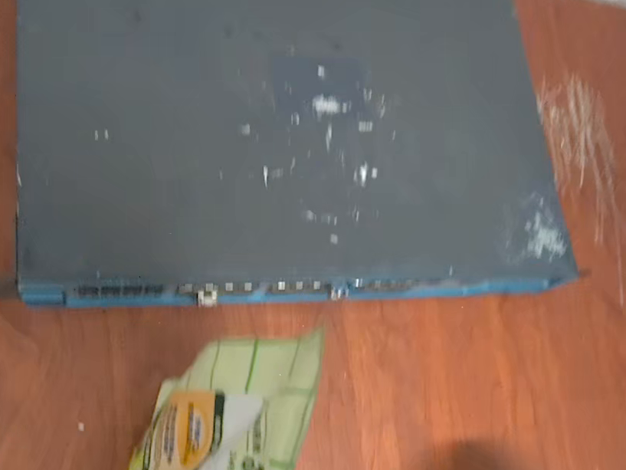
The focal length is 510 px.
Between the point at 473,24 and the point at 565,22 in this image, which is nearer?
the point at 473,24

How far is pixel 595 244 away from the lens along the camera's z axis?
55.2cm

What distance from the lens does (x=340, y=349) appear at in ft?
1.324

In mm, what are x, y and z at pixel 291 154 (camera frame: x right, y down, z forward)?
(-18, -52, 394)

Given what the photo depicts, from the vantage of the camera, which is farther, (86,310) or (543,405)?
(543,405)

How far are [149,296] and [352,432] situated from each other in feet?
0.589

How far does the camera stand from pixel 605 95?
640 mm

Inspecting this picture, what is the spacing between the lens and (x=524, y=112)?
1.648 feet

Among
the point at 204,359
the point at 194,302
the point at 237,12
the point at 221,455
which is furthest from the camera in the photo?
the point at 237,12

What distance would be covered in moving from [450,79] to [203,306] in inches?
11.18

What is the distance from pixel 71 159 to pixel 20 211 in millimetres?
45

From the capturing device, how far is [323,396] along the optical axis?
15.17 inches

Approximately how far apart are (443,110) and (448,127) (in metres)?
0.015

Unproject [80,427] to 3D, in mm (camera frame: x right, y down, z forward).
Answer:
(-153, 119, 312)

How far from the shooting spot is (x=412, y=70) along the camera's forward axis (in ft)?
1.534

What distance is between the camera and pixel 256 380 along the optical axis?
19.9 cm

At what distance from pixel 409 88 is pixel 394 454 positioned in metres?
0.280

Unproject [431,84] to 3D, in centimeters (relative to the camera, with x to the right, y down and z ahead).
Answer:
(9.7, -11.4, 47.1)

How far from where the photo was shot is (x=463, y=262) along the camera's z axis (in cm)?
41.9

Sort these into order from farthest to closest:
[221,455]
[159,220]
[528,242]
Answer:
[528,242]
[159,220]
[221,455]

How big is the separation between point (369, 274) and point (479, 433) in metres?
0.165

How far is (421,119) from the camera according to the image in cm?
45.3

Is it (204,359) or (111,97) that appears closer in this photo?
(204,359)
